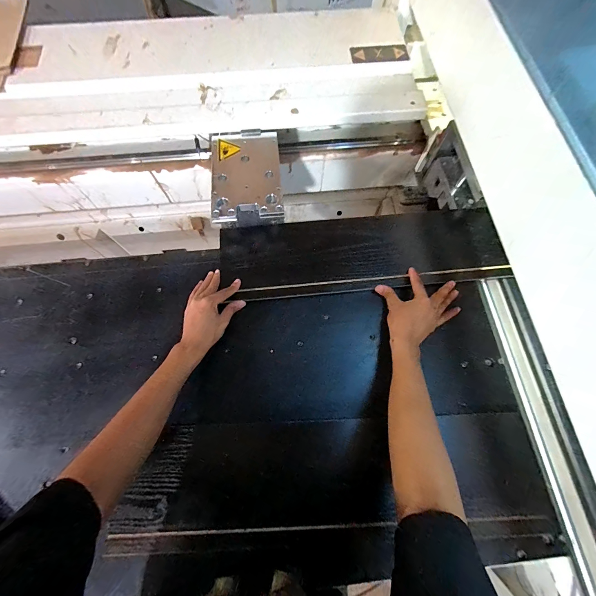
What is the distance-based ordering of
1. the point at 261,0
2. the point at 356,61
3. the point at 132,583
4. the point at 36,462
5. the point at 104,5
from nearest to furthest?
the point at 132,583 < the point at 36,462 < the point at 356,61 < the point at 104,5 < the point at 261,0

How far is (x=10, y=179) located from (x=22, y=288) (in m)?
0.40

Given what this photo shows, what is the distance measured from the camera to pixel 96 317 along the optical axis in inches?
22.29

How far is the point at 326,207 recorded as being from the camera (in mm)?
983

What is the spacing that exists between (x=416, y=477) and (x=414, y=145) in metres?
0.81

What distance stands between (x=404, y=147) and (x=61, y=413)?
992 mm

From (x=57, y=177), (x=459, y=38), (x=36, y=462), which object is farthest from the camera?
(x=57, y=177)

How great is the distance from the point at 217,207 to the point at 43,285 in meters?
0.40

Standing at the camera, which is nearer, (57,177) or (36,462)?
(36,462)

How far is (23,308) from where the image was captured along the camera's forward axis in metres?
0.57

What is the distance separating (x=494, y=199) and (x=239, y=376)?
0.57m

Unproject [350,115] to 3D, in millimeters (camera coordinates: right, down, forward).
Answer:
(115, -402, 620)

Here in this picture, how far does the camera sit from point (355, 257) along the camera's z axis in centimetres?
60.7

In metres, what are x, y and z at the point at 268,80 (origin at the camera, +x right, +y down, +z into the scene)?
(-0.068, -0.504, 0.650)

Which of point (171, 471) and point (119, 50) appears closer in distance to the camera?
point (171, 471)

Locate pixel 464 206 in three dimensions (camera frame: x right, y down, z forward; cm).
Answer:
(37.8, -20.8, 63.9)

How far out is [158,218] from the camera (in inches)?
37.68

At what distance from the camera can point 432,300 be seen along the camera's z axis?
0.53 m

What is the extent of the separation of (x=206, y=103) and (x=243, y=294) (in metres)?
0.45

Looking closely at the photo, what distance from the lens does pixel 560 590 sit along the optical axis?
1.413 ft

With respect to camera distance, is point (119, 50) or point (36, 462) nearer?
point (36, 462)

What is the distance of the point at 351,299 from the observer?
574 millimetres

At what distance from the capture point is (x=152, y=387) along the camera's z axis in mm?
438
